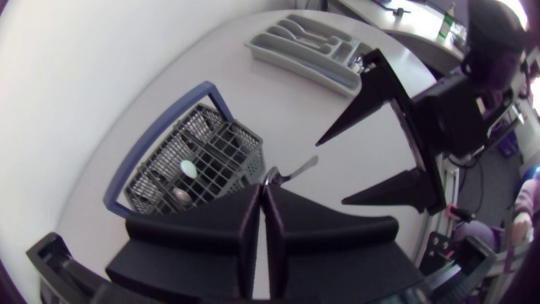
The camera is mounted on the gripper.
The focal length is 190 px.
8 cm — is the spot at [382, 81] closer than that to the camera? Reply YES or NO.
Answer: NO
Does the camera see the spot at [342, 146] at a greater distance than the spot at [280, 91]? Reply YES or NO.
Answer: NO
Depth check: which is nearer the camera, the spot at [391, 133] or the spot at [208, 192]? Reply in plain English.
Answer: The spot at [208, 192], it seems.
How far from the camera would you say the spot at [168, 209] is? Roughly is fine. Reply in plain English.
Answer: About 24 cm from the camera.
